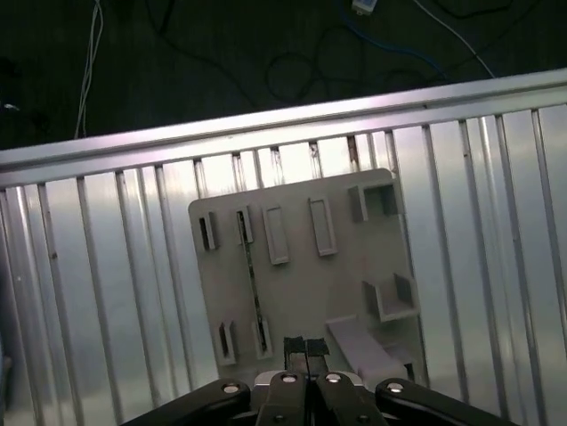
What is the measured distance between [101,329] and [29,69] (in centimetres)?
121.3

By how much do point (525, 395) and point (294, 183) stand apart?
0.330 metres

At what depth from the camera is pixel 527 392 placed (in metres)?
0.365

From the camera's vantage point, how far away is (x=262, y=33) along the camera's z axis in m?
1.179

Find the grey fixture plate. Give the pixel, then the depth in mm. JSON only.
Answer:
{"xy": [301, 267], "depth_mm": 350}

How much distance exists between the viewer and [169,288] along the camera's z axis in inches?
13.96

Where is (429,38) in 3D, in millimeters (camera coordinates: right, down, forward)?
(501, -597, 1205)

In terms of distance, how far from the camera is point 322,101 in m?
1.185

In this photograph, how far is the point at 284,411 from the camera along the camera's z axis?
0.306ft

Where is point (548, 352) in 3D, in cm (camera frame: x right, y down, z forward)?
(28.0, 14.7, 36.6)

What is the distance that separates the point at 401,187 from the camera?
36.4cm

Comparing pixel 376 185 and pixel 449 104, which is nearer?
pixel 376 185

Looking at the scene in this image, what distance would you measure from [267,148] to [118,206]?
161 mm

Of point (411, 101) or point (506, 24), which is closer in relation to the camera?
point (411, 101)

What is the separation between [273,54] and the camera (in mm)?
1180

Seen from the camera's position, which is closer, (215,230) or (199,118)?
(215,230)

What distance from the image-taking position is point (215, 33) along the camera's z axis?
1175 millimetres

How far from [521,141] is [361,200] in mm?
198
